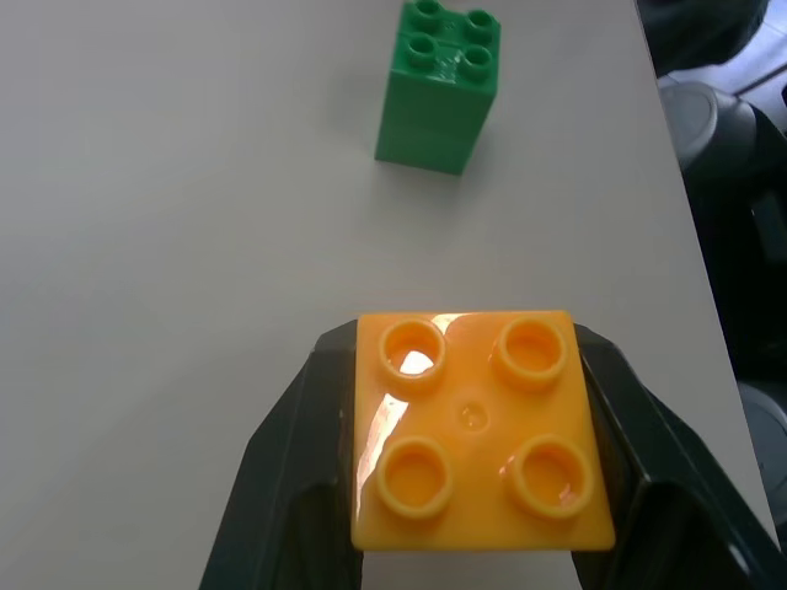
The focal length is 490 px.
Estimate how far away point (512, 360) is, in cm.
7.0
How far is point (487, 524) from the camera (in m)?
0.062
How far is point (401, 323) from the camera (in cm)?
7.4
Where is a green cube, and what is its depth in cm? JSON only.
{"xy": [440, 91], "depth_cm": 13.1}
